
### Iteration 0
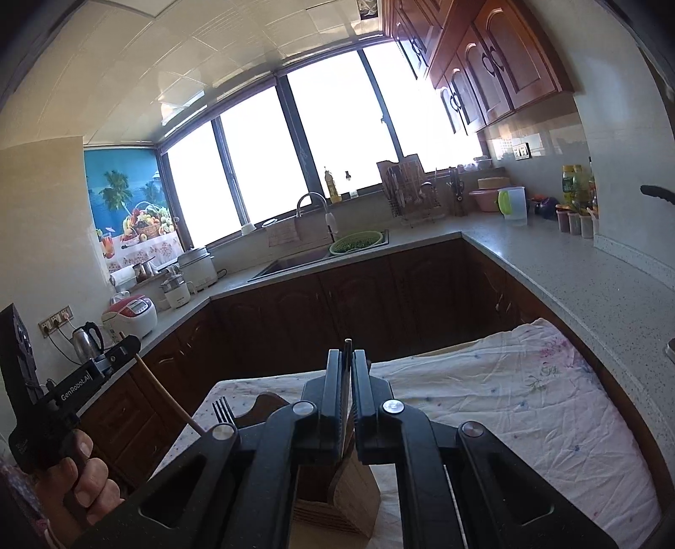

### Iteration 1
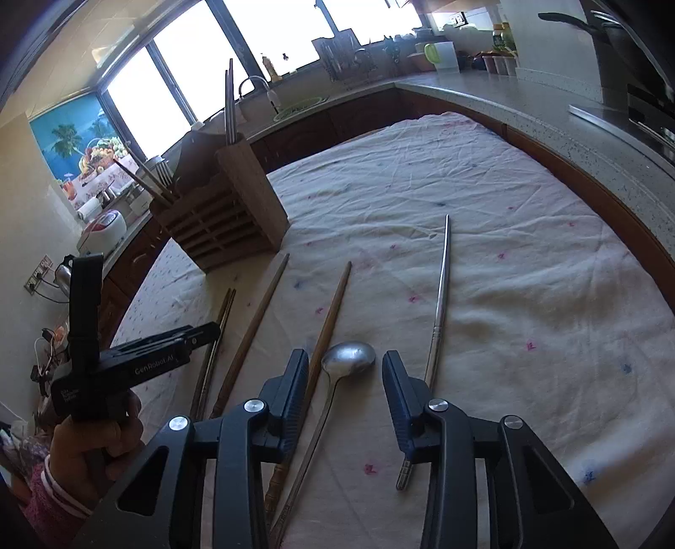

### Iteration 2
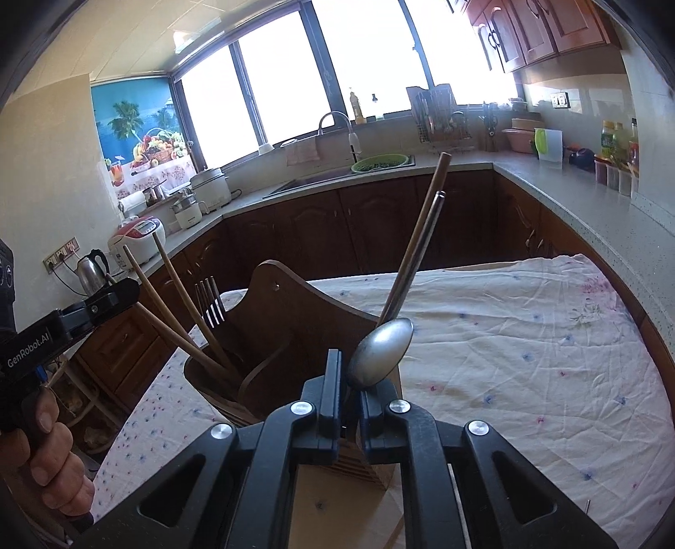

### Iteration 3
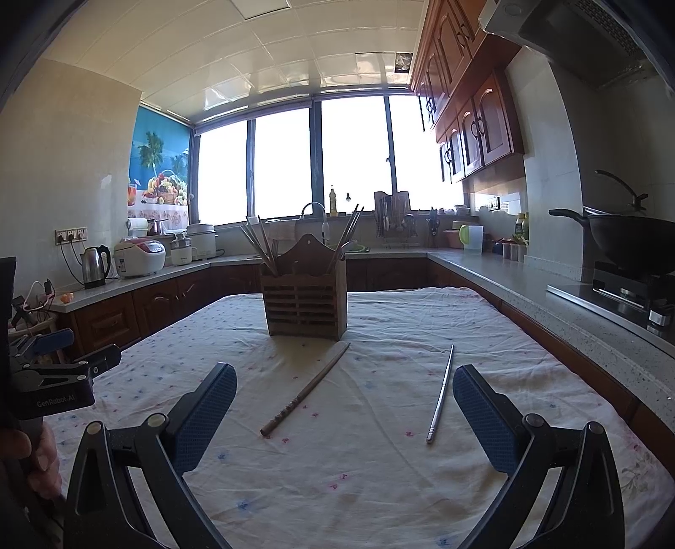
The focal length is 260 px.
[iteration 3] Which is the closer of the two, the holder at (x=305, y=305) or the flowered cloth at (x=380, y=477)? The flowered cloth is in front.
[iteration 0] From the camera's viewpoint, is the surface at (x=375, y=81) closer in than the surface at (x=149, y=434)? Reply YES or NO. NO
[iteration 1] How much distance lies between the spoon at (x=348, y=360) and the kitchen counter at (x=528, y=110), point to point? It comes to 0.4 m.
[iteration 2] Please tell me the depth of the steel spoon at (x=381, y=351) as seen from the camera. Approximately 0.1 m.
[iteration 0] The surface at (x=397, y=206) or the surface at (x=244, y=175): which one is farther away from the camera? The surface at (x=244, y=175) is the farther one.
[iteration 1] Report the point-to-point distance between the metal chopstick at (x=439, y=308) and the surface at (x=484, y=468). About 0.1 m apart.
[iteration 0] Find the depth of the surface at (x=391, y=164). The camera is 1.5 m from the surface at (x=391, y=164).
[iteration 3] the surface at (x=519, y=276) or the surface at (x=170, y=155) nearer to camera The surface at (x=519, y=276) sits closer.
